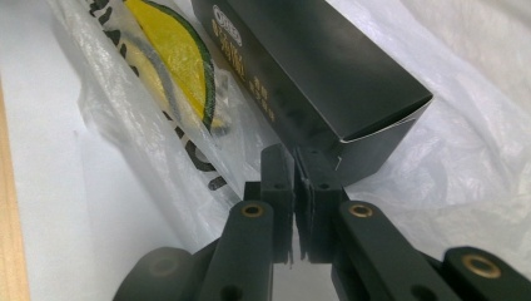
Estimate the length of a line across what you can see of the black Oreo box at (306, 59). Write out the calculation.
Real span: about 6.8 cm
Opposite edges: (263, 111), (344, 17)
Apparent span = sqrt((344 - 263)^2 + (111 - 17)^2) = 124 px
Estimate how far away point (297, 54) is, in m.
0.119
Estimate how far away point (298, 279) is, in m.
0.112
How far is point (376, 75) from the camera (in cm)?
12.6
